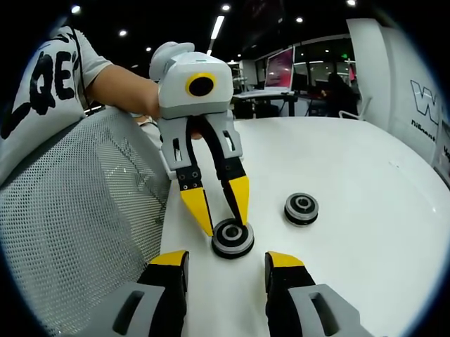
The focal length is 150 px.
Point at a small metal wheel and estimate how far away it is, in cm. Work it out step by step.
Pixel: (233, 240)
Edges: (211, 238), (254, 238)
Size in the image = 254 - 211 = 43 px
Physical size ≈ 4.1 cm
Depth = focal length · physical size / size in the image = 150 · 4.1 / 43 = 14.3 cm
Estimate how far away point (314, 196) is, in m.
0.185
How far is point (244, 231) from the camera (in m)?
0.138
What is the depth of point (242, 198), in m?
0.141
